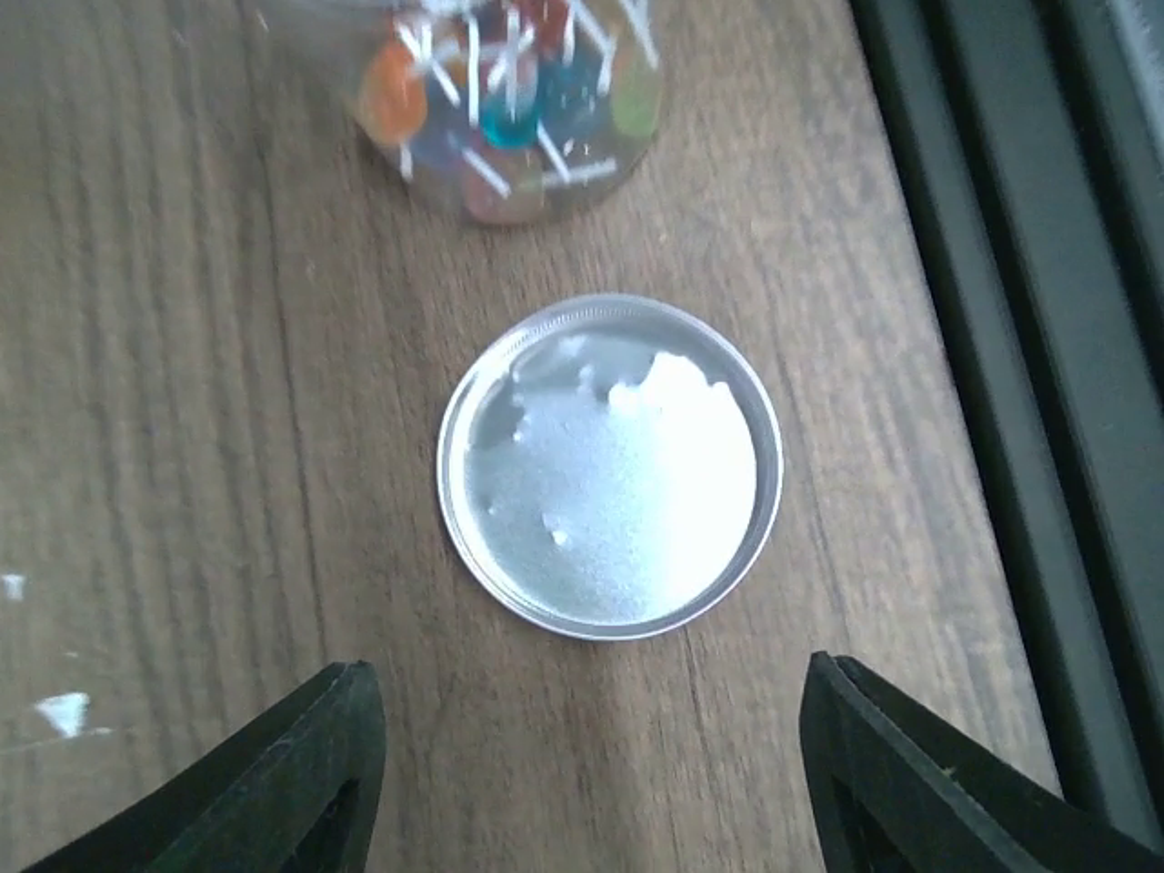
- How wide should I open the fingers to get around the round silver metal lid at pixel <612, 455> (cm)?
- 9.2 centimeters
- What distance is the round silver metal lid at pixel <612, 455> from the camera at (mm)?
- 191 millimeters
